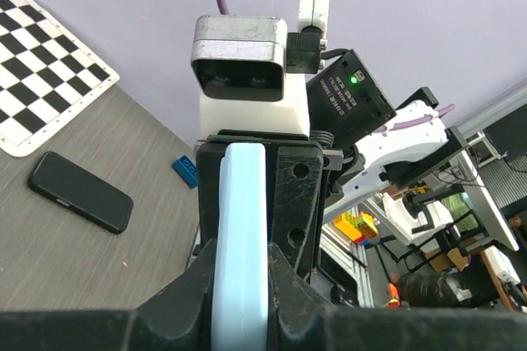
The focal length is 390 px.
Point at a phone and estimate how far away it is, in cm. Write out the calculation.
Position in the image: (62, 181)
Edge pixels: (35, 166), (129, 220)
Apparent size = √((129 - 35)² + (220 - 166)²) = 108 px
Real size ≈ 15.1 cm
Depth = focal length · real size / apparent size = 390 · 15.1 / 108 = 54.5 cm
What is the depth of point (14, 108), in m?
0.581
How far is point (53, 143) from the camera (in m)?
0.600
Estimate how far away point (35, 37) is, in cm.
69.1
